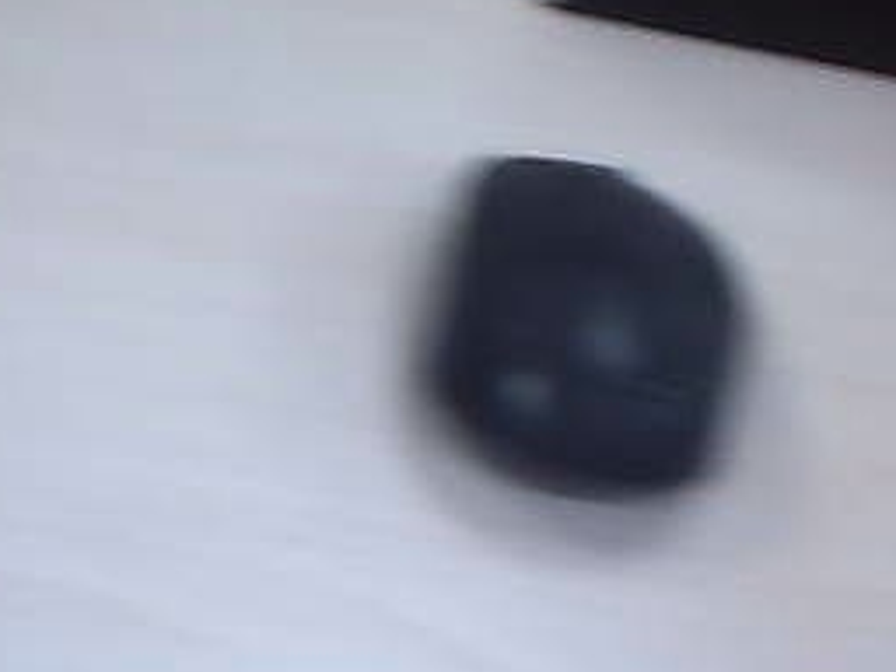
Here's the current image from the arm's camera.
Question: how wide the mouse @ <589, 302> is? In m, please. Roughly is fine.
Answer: 0.06 meters

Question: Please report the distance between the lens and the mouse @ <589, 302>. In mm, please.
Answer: 291 millimeters

